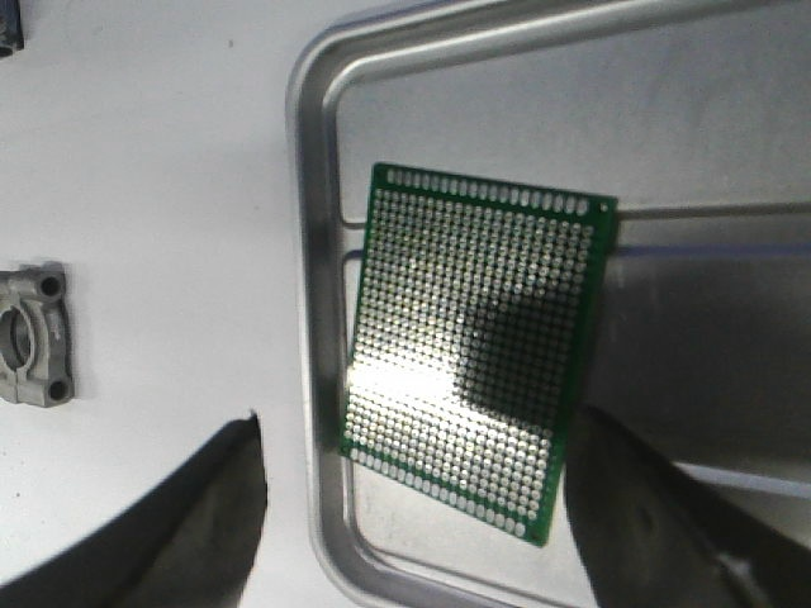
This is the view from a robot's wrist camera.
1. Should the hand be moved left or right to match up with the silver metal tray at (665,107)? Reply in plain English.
Pretty sure it's right.
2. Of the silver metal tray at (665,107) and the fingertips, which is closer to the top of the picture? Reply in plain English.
The silver metal tray at (665,107) is closer to the top edge than the fingertips.
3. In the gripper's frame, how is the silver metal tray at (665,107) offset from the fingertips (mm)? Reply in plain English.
You'd move 47 millimetres right, 61 millimetres up and 27 millimetres forward.
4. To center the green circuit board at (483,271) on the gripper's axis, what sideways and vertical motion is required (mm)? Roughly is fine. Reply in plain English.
I'd say 15 millimetres right and 24 millimetres up.
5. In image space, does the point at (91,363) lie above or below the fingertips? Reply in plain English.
In the photo, the point at (91,363) is above the fingertips.
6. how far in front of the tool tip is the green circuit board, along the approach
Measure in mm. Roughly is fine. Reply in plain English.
It's 38 millimetres.
